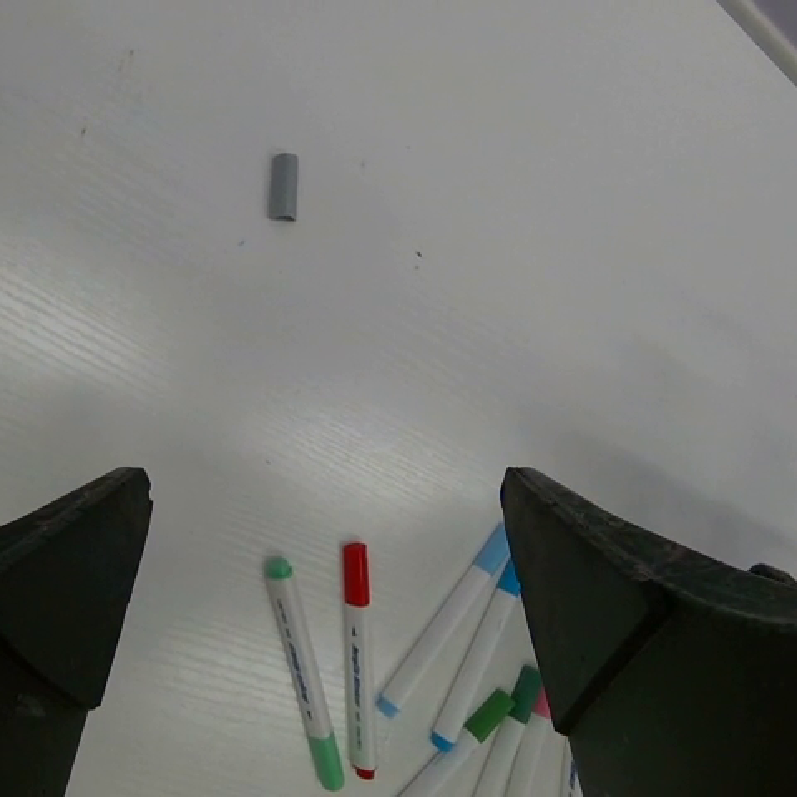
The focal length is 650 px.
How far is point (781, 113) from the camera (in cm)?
45.4
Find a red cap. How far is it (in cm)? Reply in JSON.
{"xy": [354, 555], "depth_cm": 32.8}
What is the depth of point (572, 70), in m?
0.381
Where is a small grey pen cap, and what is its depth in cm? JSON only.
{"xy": [284, 165], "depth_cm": 30.9}
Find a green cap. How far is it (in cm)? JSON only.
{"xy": [498, 704], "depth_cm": 36.4}
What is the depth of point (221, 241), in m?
0.303
